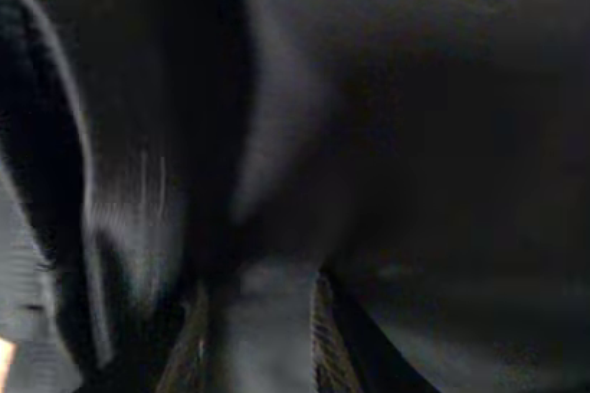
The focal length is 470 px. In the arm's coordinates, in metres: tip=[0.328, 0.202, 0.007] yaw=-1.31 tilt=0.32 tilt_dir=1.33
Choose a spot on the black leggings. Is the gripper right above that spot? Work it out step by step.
Black leggings: pixel (236, 97)
Spot straight below the gripper: (270, 282)
Offset right in the image ≈ -0.008 m
Offset up in the image ≈ 0.041 m
Image right, in the arm's axes = (cos(yaw), sin(yaw)) = (cos(-1.31), sin(-1.31)) = (0.258, -0.966)
Image up, in the arm's axes = (-sin(yaw), cos(yaw)) = (0.966, 0.258)
Move = offset right × image right + offset up × image up = -0.008 × (0.258, -0.966) + 0.041 × (0.966, 0.258) = (0.038, 0.018) m
New position = tip + move = (0.328, 0.202) + (0.038, 0.018) = (0.366, 0.220) m
Length of the move = √(0.038² + 0.018²) = 0.042 m
Lined up (within 0.02 m)? 0.042 ≥ 0.02, so no
